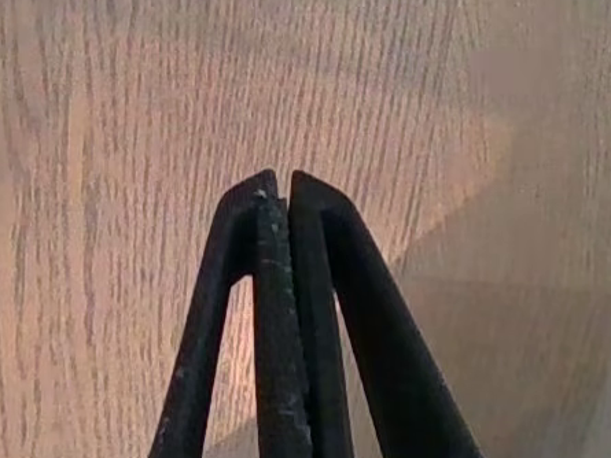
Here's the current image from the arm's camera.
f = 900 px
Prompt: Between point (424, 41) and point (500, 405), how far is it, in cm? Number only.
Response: 22.5

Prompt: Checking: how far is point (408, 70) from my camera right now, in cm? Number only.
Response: 46.9

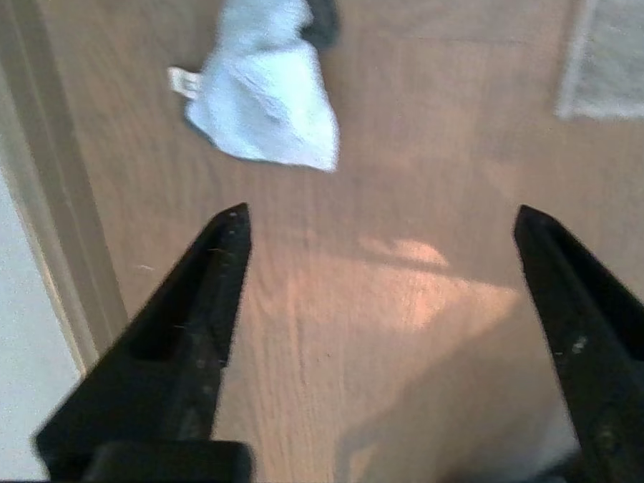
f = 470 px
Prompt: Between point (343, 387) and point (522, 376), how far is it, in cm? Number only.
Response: 20.5

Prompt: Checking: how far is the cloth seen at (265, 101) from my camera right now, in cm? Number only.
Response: 29.0

